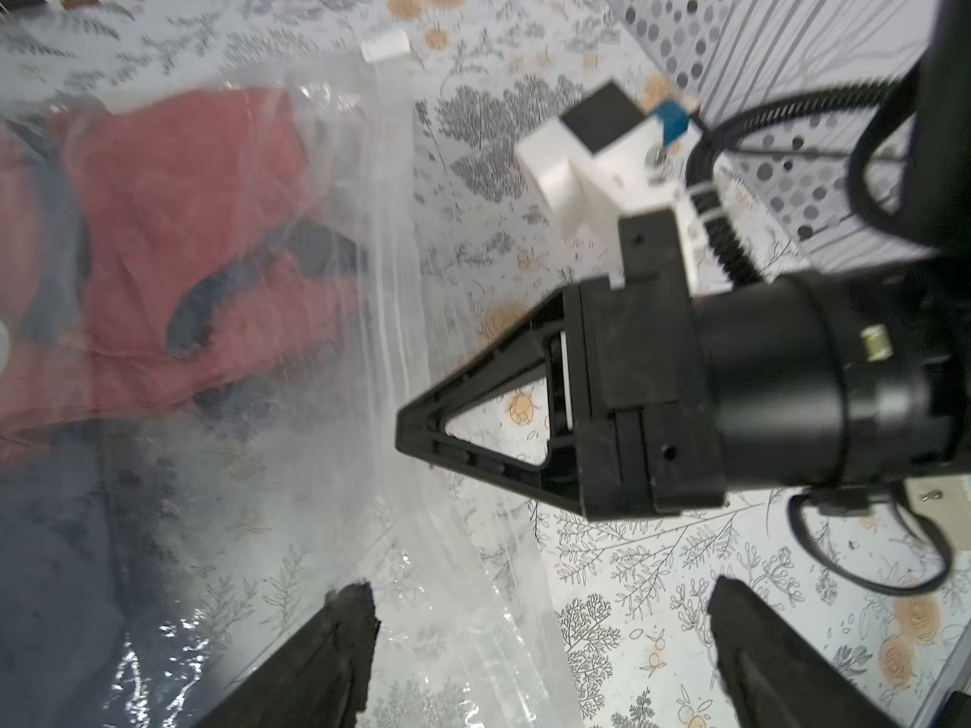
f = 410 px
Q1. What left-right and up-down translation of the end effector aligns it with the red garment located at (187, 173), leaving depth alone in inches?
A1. Move the gripper 8.9 inches left and 2.9 inches up.

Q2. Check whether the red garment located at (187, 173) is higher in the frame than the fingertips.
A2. Yes.

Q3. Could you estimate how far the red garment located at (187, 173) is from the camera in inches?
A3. I'd say 10.4 inches.

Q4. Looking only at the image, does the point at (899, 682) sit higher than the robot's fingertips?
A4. No.

